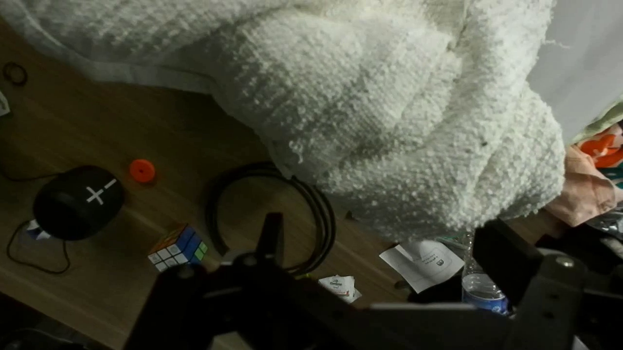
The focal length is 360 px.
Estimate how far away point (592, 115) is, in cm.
13.2
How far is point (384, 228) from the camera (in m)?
0.151
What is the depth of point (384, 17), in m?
0.135
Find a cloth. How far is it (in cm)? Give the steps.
Position in the image: (591, 196)
Opposite edges: (559, 218), (598, 170)
Size in the image = √((598 - 559)² + (218 - 170)²) = 62 px
True size ≈ 7.7 cm
Depth = focal length × true size / size in the image = 360 × 7.7 / 62 = 44.7 cm
